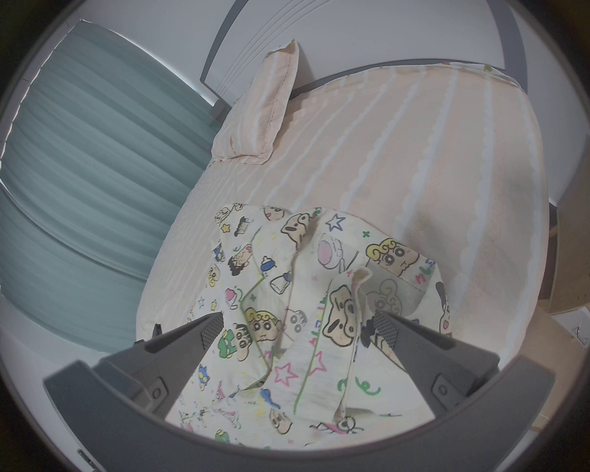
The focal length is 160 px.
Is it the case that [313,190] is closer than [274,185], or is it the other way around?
[313,190]

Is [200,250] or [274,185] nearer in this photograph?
[274,185]

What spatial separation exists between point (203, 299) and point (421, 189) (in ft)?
1.391

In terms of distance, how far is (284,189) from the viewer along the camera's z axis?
0.294m

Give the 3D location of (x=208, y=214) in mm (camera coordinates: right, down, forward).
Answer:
(-297, -75, 504)

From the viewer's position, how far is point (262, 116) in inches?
15.53

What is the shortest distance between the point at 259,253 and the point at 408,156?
0.237 metres

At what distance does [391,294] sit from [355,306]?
3.8 centimetres

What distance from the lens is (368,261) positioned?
149mm

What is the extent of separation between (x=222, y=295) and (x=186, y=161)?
4.741 feet

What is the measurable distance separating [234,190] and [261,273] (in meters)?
0.340

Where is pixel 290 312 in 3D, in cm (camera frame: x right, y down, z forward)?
(-0.6, 9.3, 18.3)

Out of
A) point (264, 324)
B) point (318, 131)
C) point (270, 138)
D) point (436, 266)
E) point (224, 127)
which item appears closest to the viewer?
point (436, 266)

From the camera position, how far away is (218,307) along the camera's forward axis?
26.6cm

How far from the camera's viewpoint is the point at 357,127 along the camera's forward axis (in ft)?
0.827

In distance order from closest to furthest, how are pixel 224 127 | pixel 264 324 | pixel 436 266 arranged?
1. pixel 436 266
2. pixel 264 324
3. pixel 224 127

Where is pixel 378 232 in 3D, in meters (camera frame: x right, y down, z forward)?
(0.087, -0.004, 0.152)

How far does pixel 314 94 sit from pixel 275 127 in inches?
7.63

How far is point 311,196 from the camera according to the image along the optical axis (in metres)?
0.246

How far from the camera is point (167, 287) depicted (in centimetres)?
53.3

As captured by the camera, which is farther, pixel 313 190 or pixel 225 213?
pixel 225 213

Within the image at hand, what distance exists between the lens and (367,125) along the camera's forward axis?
24.1 cm

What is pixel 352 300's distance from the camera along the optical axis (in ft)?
0.424
